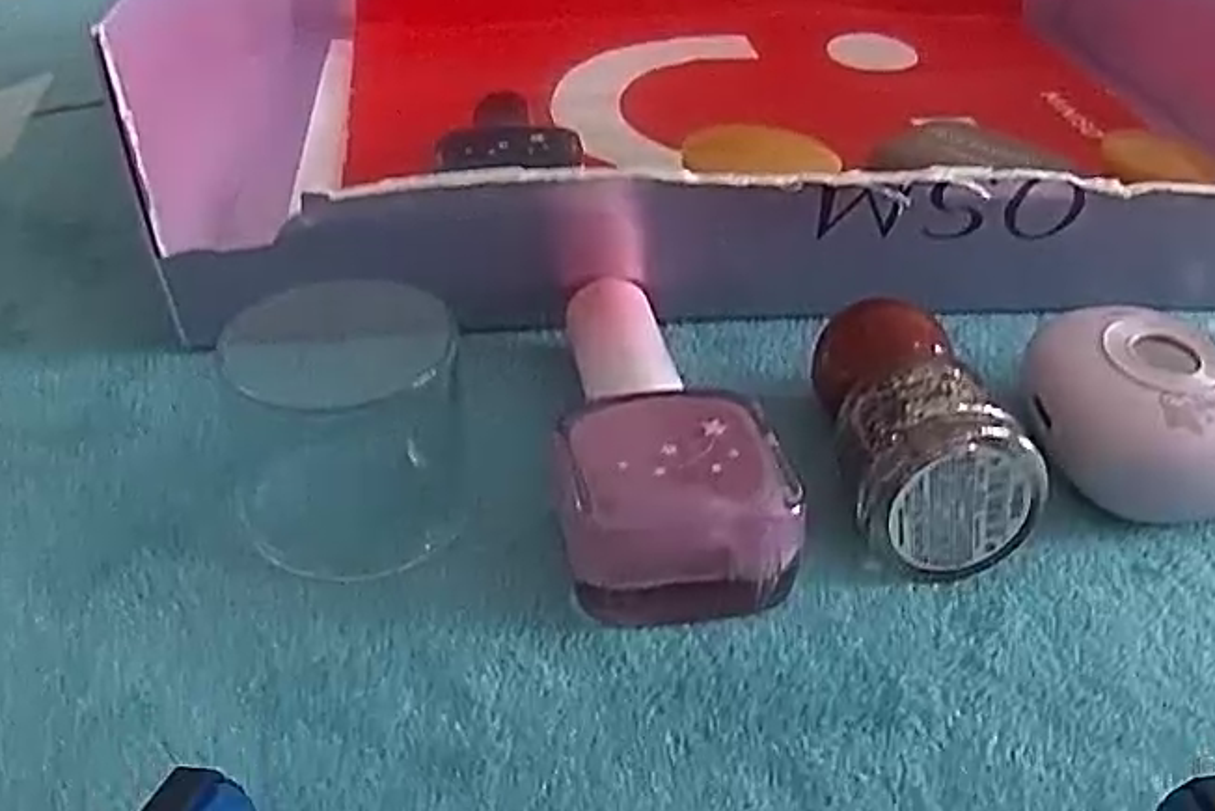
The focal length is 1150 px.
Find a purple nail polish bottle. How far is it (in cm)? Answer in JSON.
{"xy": [681, 508], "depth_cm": 16.6}
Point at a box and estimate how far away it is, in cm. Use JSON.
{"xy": [1126, 2], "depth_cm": 38.9}
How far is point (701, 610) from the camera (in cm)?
17.1
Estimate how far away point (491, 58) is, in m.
0.352
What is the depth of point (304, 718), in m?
0.150
